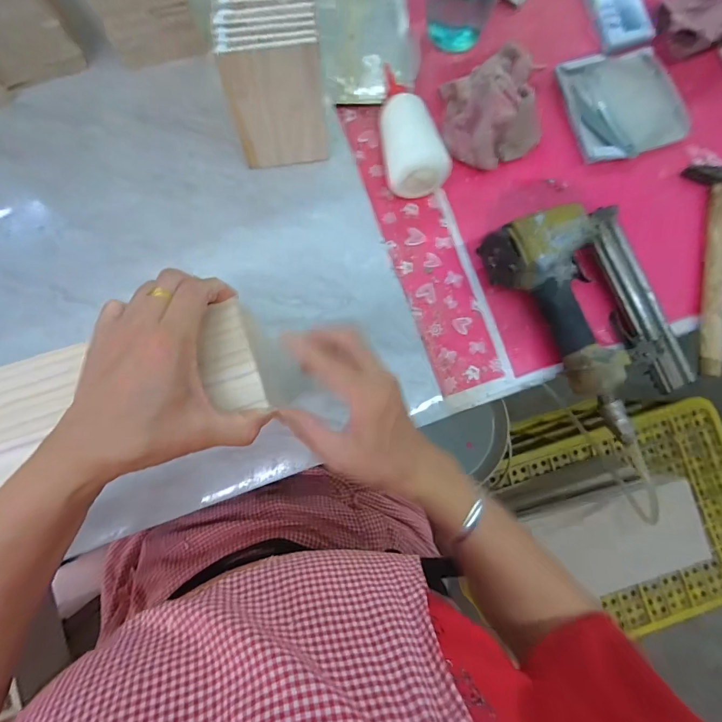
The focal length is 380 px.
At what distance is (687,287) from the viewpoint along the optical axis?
1.465 ft

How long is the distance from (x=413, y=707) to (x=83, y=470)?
0.21 m

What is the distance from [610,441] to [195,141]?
88.6cm

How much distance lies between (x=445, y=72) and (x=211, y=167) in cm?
29.9

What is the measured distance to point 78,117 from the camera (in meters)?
0.42

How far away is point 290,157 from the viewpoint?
41.1 cm

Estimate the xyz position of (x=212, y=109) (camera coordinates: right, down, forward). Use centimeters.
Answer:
(-16.5, -28.1, 42.9)

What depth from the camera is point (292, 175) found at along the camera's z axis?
0.42 metres

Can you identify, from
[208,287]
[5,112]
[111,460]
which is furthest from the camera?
[5,112]

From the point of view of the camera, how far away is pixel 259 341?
0.40 meters

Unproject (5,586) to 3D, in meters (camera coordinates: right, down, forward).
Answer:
(-0.190, 0.120, 0.205)

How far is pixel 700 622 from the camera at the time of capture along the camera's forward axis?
3.823 ft

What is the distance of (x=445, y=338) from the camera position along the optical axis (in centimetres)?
42.4

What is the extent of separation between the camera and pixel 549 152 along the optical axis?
0.46 meters

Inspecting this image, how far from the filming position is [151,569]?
388 mm

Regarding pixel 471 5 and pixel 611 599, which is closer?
pixel 471 5

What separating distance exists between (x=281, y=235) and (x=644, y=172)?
43.9cm

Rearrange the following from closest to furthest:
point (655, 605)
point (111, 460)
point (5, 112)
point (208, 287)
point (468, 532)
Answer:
1. point (111, 460)
2. point (208, 287)
3. point (468, 532)
4. point (5, 112)
5. point (655, 605)

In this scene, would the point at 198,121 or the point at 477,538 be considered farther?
the point at 198,121

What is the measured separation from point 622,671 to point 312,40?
0.50 m

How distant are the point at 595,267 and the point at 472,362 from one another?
0.17m

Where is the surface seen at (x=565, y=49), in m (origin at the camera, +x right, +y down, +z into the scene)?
(0.251, -0.382, 0.472)

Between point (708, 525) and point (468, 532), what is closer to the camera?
point (468, 532)
